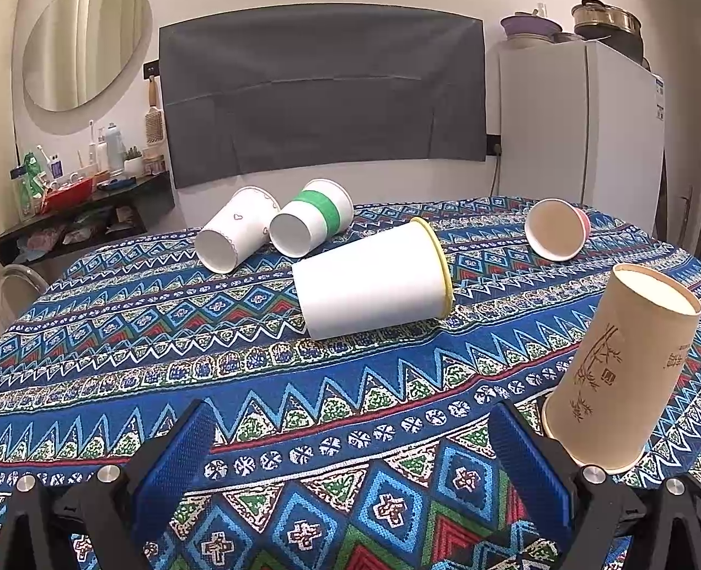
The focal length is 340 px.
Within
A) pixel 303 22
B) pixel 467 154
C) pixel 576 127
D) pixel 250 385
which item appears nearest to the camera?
pixel 250 385

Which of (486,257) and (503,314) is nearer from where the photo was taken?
(503,314)

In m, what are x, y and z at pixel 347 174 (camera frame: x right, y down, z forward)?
(-0.009, -0.390, 1.153)

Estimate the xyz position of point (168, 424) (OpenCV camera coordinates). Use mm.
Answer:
(-105, 78, 163)

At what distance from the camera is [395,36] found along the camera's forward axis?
3.169 ft

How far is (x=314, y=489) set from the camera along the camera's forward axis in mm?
130

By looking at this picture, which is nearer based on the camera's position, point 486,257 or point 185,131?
point 486,257

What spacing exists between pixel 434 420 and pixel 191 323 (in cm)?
20.1

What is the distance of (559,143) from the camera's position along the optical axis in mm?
891

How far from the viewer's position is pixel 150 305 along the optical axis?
11.29 inches

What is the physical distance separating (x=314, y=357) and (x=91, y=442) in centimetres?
15.6

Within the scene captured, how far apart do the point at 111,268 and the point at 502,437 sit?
0.49 m

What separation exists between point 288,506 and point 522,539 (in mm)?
101

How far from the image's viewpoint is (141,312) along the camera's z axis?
0.907 ft

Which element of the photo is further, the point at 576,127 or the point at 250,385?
the point at 576,127

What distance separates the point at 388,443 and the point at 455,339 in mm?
97

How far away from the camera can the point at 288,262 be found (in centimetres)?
35.9

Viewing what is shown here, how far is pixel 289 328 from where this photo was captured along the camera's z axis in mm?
246

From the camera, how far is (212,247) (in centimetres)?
33.0

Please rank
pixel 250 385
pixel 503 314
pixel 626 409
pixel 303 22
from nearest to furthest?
1. pixel 626 409
2. pixel 250 385
3. pixel 503 314
4. pixel 303 22

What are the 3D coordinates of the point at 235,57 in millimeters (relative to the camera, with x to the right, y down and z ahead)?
(-375, -760, 893)

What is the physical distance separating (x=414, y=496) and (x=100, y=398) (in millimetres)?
203

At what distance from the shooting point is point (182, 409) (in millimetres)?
173
